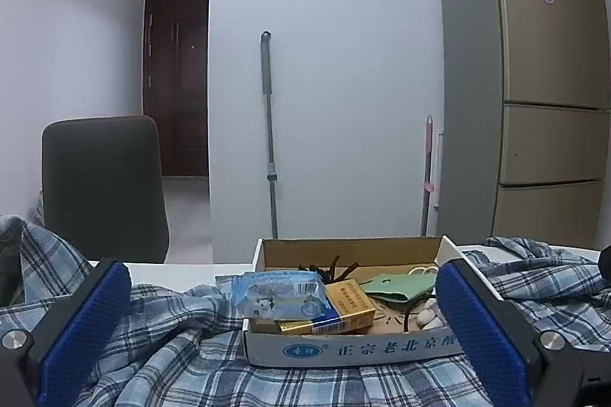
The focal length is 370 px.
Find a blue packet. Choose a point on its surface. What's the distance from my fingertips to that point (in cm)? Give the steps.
Where the fingertips would meet: at (282, 250), depth ≈ 13.1 cm
Blue packet: at (278, 294), depth ≈ 29.1 cm
Ahead = object depth − fingertip depth = 29.1 − 13.1 = 16.0 cm
Right of the fingertips ≈ -0.4 cm
Down from the fingertips ≈ 8.2 cm
Straight-line distance = √(ahead² + right² + down²) = √(16.0² + (-0.4)² + 8.2²) = 18.0 cm
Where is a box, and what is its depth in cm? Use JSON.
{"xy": [385, 343], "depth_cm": 26.7}
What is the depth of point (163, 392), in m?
0.229
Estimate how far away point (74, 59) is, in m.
2.439
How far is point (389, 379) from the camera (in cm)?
25.5
